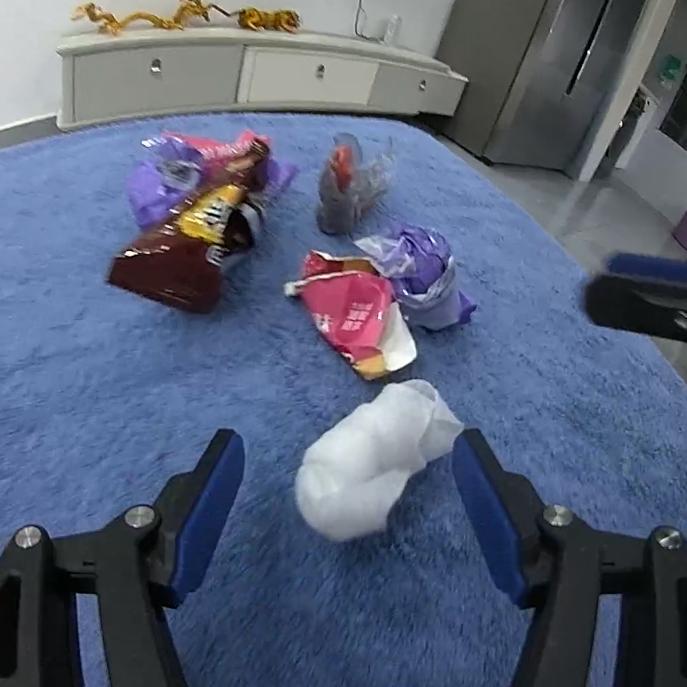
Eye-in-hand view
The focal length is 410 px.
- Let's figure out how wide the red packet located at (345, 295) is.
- ~3.7cm.
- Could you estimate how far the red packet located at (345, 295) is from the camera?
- ~17.6cm.
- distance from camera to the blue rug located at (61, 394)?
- ~13.6cm.
